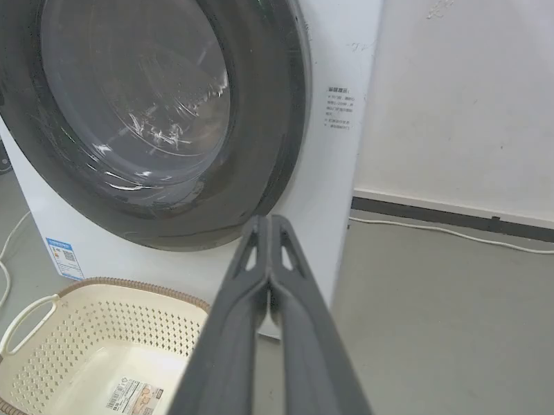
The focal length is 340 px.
Query: What's the depth to the spot at x=329, y=81?
Result: 37 cm
Query: In the actual world, the spot at x=77, y=66 is how far from the spot at x=170, y=215?
Result: 27 cm
Query: I need to know: is the spot at x=483, y=283 over 50 cm from the camera? (Y/N)
Result: Y
Query: So how far away from us is the spot at x=170, y=215 in this picture?
Result: 48 cm
Query: Depth of the spot at x=185, y=137 from the viewer?
Result: 50 cm
Query: Estimate the distance between the camera and the spot at x=77, y=66.
Result: 49 cm
